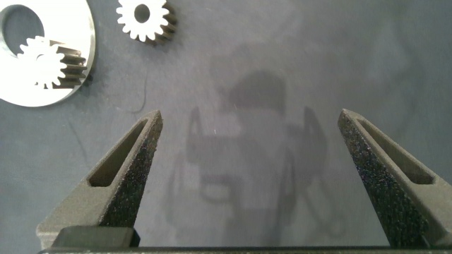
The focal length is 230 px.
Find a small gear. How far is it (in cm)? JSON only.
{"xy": [148, 17], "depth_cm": 19.2}
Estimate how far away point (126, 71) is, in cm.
21.9
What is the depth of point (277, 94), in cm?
20.8
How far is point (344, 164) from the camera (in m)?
0.214
